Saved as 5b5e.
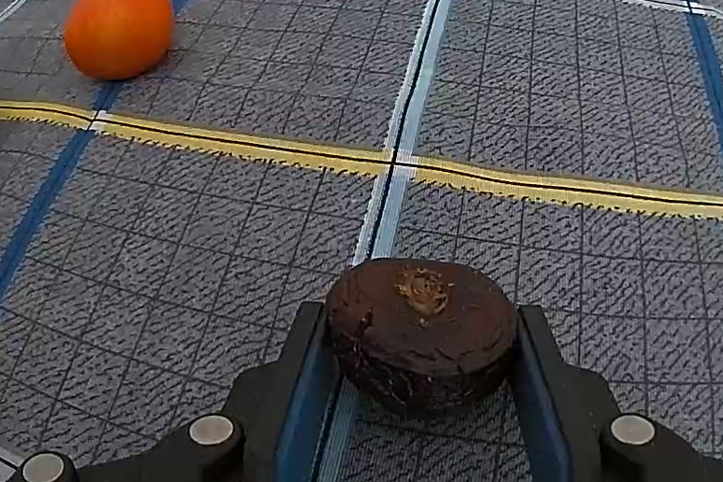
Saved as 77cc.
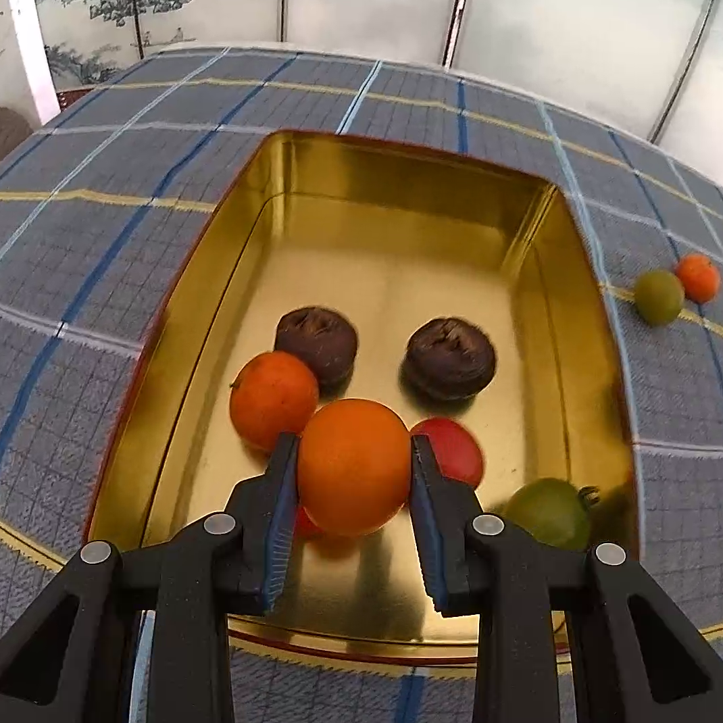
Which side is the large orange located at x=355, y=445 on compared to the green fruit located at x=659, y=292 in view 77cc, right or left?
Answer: left
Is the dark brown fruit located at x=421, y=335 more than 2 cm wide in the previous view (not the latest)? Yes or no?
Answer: yes
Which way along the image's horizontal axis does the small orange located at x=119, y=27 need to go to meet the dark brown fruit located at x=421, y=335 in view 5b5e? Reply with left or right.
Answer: right
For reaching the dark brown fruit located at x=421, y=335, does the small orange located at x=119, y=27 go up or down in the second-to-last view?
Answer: down
